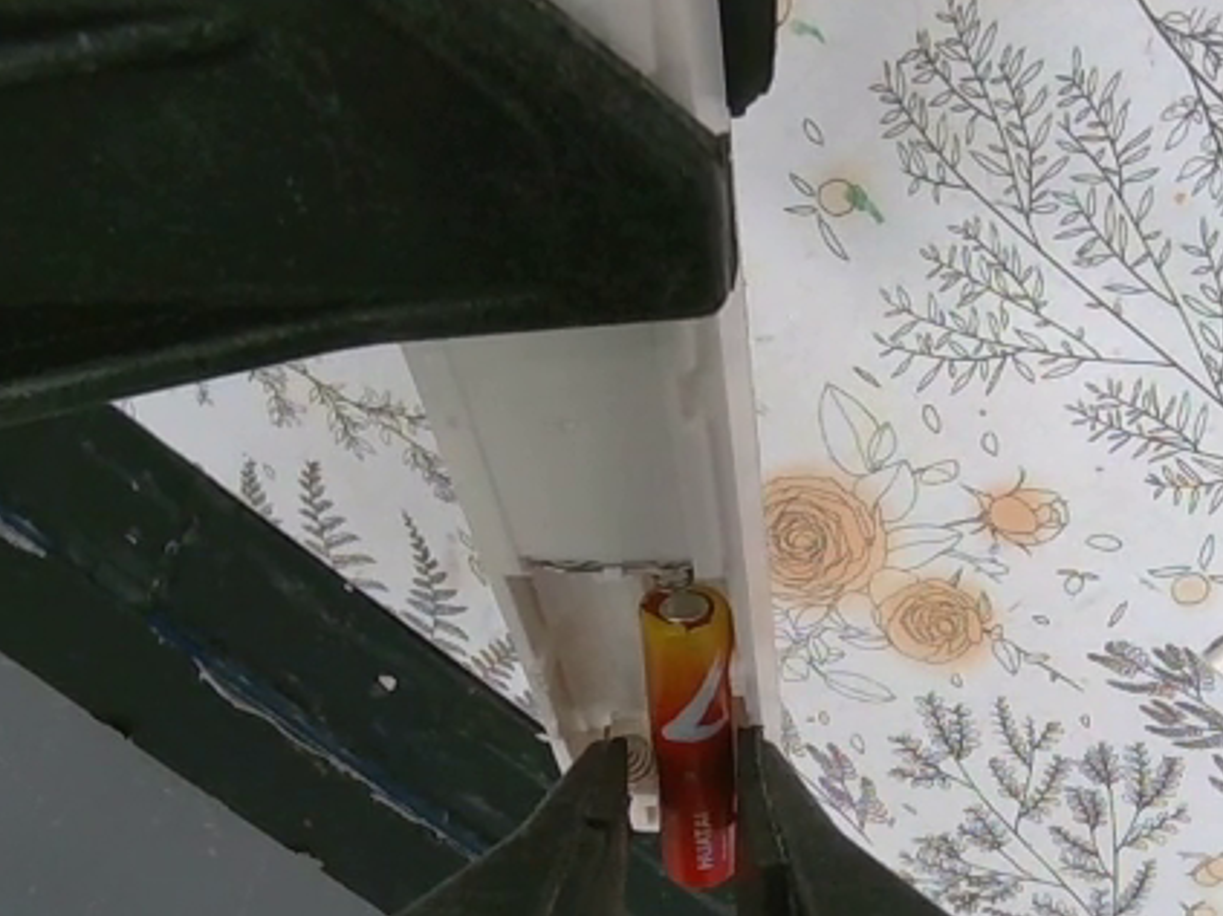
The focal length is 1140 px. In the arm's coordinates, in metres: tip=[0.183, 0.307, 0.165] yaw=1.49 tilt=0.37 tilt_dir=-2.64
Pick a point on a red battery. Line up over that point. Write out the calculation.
Red battery: at (686, 625)
Going straight down, the gripper lands at: (681, 762)
Gap right in the picture ≈ 0.004 m
Gap up in the picture ≈ 0.029 m
Picture right, in the arm's axes = (cos(yaw), sin(yaw)) = (cos(1.49), sin(1.49)) = (0.081, 0.997)
Picture up, in the arm's axes = (-sin(yaw), cos(yaw)) = (-0.997, 0.081)
Move = gap right · picture right + gap up · picture up = 0.004 · (0.081, 0.997) + 0.029 · (-0.997, 0.081) = (-0.029, 0.006) m
New position = tip + move = (0.183, 0.307) + (-0.029, 0.006) = (0.154, 0.313) m
Length of the move = √((-0.029)² + 0.006²) = 0.030 m
Lined up already (within 0.02 m)? 0.030 ≥ 0.02, so no
